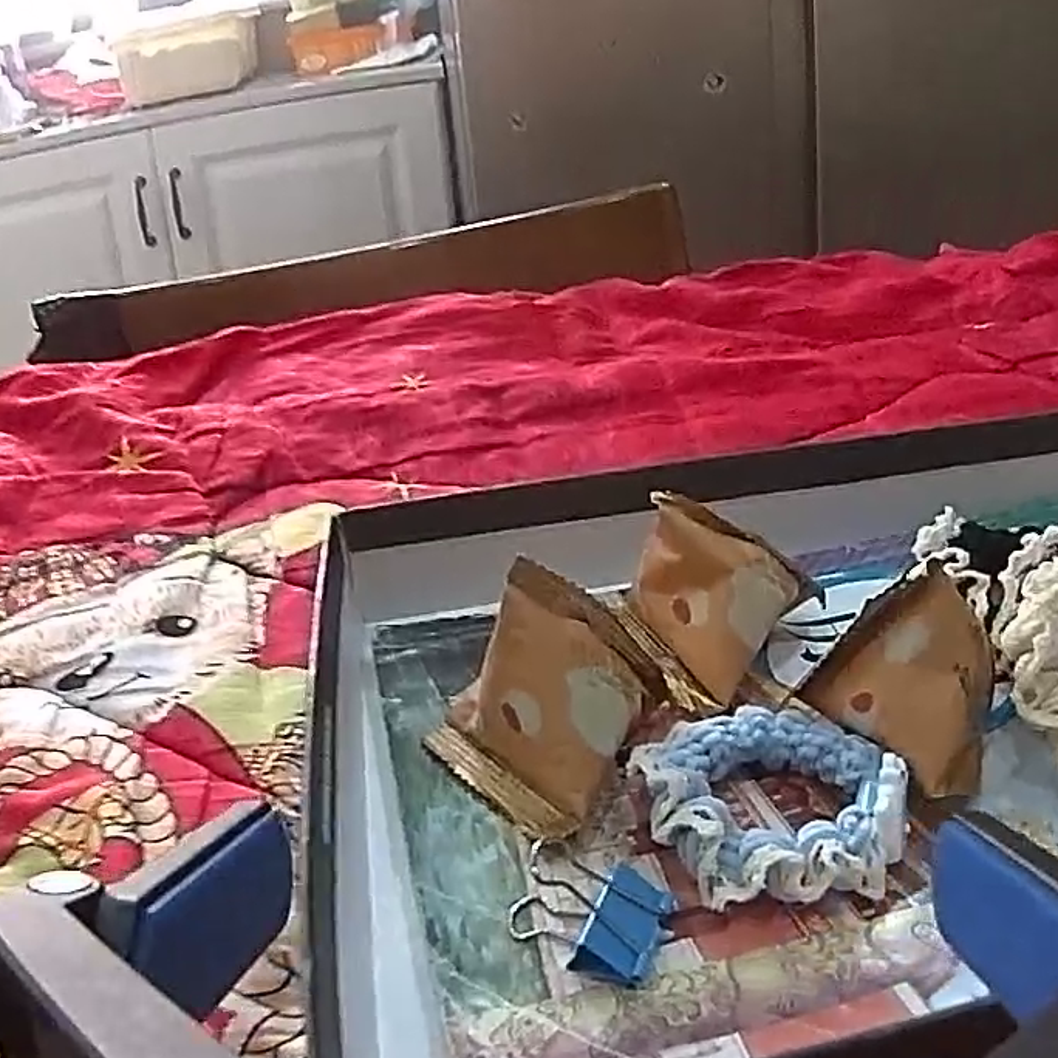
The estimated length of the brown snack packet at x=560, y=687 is 2.2 inches.
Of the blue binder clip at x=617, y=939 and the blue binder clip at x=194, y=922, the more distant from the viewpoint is the blue binder clip at x=617, y=939.
